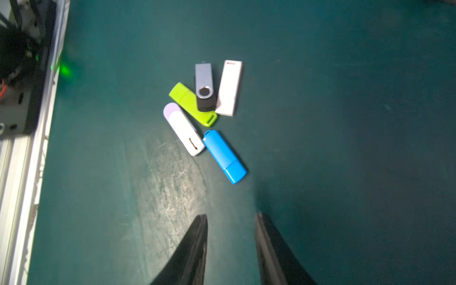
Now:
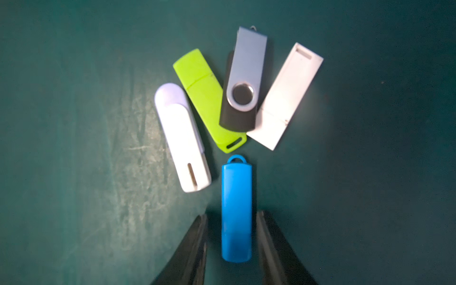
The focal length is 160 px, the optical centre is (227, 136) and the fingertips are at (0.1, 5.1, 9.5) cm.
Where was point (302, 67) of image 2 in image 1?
[232, 69]
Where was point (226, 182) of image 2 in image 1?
[208, 142]
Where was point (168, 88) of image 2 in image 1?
[169, 105]
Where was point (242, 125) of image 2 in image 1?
[210, 107]
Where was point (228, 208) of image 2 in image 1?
[216, 155]
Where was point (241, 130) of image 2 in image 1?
[210, 109]
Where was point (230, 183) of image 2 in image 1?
[210, 142]
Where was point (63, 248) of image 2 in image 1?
[130, 223]
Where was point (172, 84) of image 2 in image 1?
[171, 103]
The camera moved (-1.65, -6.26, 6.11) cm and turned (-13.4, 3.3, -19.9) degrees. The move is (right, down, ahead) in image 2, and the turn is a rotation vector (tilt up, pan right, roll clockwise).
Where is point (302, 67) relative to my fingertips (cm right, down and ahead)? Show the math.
In image 1: (232, 69)
Lens distortion: small, but non-square pixels can throw off triangulation
Estimated depth ≈ 9.1 cm
Right of the camera ≈ 4.3 cm
Down from the camera ≈ -3.6 cm
Offset = (right, down, depth) − fingertips = (4.3, -3.6, 9.1) − (0.1, 5.1, 9.5) = (4.2, -8.7, -0.4) cm
Would closing now pinch that exact spot? no
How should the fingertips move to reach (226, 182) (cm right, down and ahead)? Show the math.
In image 1: (208, 142)
Lens distortion: small
Without the rotation = (208, 142) rotated by (13.4, -3.3, 19.9) degrees = (204, 96)
Shift in y = 96 − 182 = -86 px
Pixels from centre = 96 − 136 = -40 px
Depth = (focal length × move down − pixels from centre × move ahead) ÷ shift = (160 × (-6.26) − (-40) × 6.11) ÷ (-86) = (-1001.6 − (-244.4)) ÷ (-86) = -757.2 ÷ (-86) = 8.8 cm
Right of the camera ≈ 0.0 cm
Down from the camera ≈ 2.3 cm
Offset = (right, down, depth) − fingertips = (0.0, 2.3, 8.8) − (0.1, 5.1, 9.5) = (-0.1, -2.8, -0.7) cm
Would closing now pinch that exact spot? no
